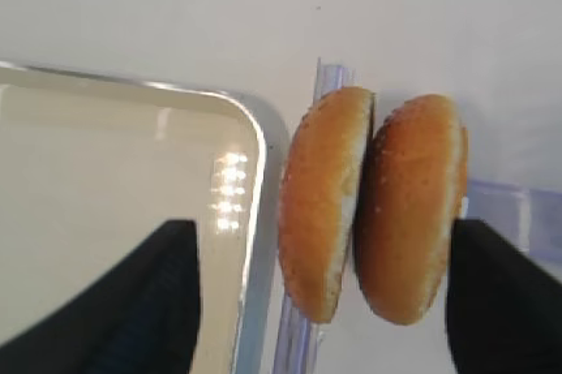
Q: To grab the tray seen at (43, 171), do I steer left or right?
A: left
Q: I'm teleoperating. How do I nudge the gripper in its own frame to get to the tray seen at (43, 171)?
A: 14.7 cm to the left / 7.6 cm down / 20.4 cm forward.
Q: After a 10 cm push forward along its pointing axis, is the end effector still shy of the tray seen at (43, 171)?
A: Yes.
